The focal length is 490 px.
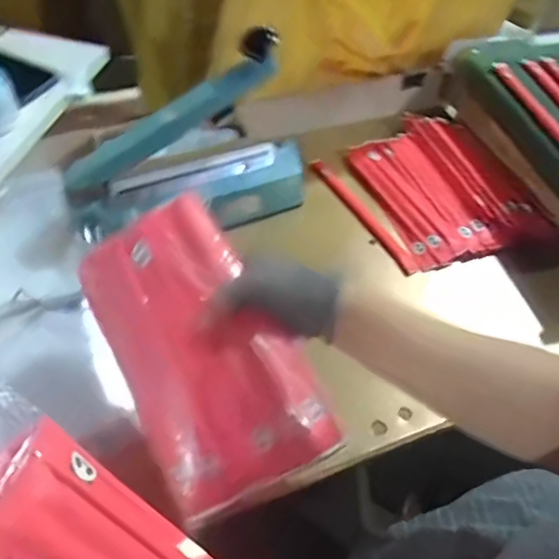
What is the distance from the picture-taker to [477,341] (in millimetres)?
384

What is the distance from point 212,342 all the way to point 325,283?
0.331 ft

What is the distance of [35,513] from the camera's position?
235 mm

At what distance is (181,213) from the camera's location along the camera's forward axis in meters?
0.412

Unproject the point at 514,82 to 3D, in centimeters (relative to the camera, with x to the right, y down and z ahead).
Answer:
(32.8, -27.5, 68.6)

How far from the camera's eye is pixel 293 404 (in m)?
0.379

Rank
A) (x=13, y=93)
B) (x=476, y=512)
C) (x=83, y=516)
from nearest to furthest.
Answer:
(x=83, y=516), (x=476, y=512), (x=13, y=93)

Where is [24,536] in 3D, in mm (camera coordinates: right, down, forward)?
(-118, 119, 228)

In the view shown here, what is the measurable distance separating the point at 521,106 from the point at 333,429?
1.762 feet

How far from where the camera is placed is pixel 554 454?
0.357 meters

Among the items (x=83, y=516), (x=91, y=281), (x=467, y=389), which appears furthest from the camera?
(x=91, y=281)

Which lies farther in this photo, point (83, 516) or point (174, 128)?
point (174, 128)

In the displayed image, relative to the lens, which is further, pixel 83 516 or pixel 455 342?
pixel 455 342

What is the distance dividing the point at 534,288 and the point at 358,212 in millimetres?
251

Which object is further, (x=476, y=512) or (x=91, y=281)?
(x=476, y=512)

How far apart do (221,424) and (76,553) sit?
0.149 meters

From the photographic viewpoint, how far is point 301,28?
26.43 inches

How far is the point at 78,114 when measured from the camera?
64.4 centimetres

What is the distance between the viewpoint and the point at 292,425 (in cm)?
37.4

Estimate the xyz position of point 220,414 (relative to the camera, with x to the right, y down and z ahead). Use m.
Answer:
(-0.046, 0.104, 0.381)

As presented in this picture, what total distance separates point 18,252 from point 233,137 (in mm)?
320

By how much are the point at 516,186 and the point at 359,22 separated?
31.4 cm

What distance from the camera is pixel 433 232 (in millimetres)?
662
